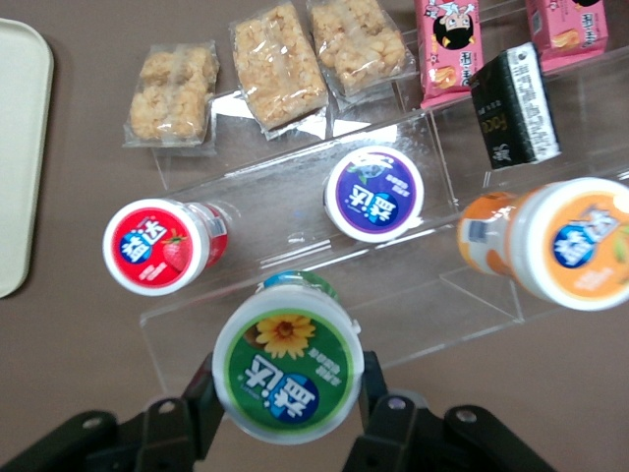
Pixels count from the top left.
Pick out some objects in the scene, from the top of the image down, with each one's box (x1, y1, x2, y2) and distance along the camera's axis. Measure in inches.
pink snack package: [415, 0, 484, 108]; 12.2 in
pink snack package: [526, 0, 608, 72]; 12.3 in
clear plastic display rack: [141, 0, 629, 394]; 15.3 in
wrapped crispy rice snack: [308, 0, 417, 96]; 12.7 in
wrapped crispy rice snack: [231, 2, 328, 131]; 13.0 in
white tray: [0, 19, 53, 298]; 14.3 in
black box: [470, 42, 561, 169]; 9.5 in
wrapped crispy rice snack: [124, 42, 219, 148]; 12.5 in
orange lidded jar: [457, 177, 629, 311]; 6.0 in

